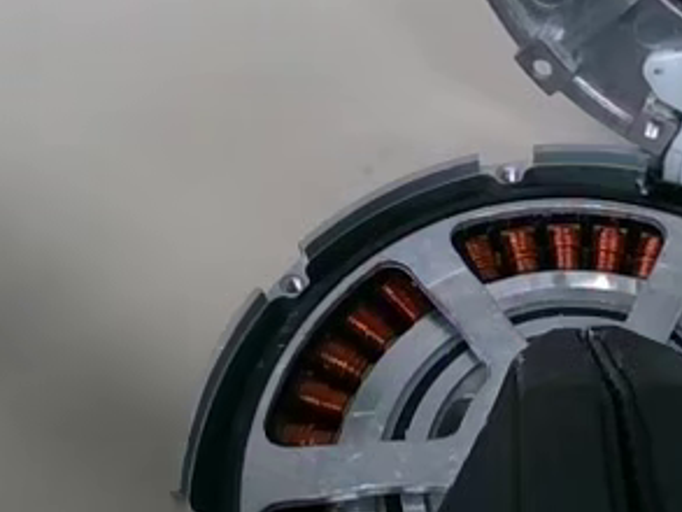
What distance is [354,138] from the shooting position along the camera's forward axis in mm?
173

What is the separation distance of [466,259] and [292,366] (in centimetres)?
2.8

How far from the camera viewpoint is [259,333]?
12.0cm

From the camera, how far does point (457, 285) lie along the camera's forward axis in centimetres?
12.2

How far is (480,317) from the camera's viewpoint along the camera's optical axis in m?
0.12

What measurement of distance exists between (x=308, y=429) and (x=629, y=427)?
0.05 metres

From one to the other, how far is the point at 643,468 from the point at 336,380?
0.191ft

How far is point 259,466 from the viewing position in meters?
0.11

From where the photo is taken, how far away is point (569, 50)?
0.396 feet

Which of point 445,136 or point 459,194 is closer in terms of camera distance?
point 459,194

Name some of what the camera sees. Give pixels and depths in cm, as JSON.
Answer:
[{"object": "rotor", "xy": [443, 315], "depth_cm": 12.2}, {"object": "housing", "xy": [301, 466], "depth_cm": 11.1}]

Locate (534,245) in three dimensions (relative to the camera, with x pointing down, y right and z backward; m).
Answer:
(-0.001, 0.027, -0.126)

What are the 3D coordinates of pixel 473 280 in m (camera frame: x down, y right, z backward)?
(0.003, 0.018, -0.122)

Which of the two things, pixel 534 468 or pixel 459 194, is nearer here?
pixel 534 468

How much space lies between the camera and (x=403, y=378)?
0.388 ft

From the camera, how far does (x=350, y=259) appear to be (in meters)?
0.12
